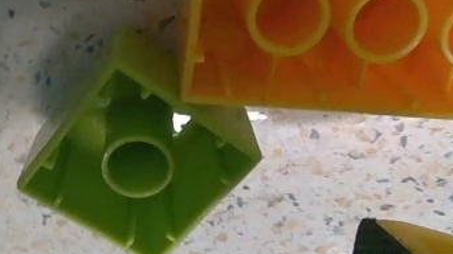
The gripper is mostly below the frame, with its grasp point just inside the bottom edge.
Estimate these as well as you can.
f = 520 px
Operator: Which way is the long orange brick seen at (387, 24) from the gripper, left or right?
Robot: Right
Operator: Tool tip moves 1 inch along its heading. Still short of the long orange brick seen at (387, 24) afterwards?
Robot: No
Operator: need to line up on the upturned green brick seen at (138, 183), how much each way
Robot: Left by 0.2 inches, then up by 0.4 inches
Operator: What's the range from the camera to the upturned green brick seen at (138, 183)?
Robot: 3.7 inches
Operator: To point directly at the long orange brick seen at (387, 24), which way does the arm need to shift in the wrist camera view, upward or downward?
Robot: Up
